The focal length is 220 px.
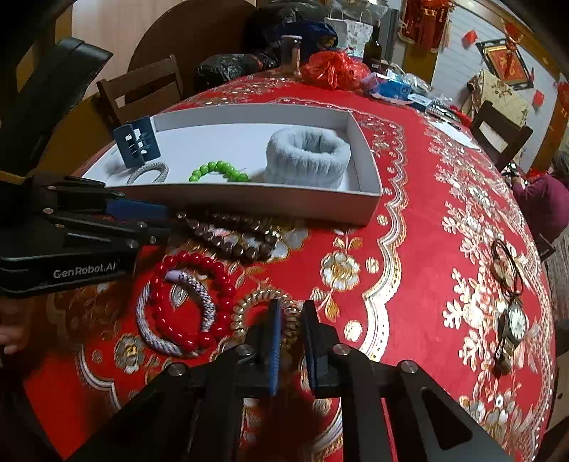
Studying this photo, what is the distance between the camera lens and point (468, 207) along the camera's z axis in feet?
0.674

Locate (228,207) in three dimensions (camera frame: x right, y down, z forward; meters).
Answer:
(-0.046, -0.037, 0.175)

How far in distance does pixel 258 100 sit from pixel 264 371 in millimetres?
496

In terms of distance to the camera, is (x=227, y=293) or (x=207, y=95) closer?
(x=227, y=293)

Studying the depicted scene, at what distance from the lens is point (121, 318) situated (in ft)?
0.394

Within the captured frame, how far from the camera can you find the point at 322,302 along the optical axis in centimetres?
13.5

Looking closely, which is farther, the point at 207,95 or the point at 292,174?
the point at 207,95

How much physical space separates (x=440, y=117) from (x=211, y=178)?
0.758m

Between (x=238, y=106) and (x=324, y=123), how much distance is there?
5.38 inches

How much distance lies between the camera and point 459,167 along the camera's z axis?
0.899 ft

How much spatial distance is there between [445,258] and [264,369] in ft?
0.583

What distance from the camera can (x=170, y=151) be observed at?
0.250m

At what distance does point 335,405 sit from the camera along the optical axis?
3.83 inches

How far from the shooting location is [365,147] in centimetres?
20.0

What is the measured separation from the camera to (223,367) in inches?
2.68

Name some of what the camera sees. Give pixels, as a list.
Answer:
- dark cord bracelet (505,263)
- person (544,199)
- brown bead bracelet (230,234)
- watch (515,325)
- gold coil hair tie (262,314)
- bottle (371,46)

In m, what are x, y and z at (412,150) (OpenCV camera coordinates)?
(0.202, -0.161, 0.279)

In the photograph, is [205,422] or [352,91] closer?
[205,422]
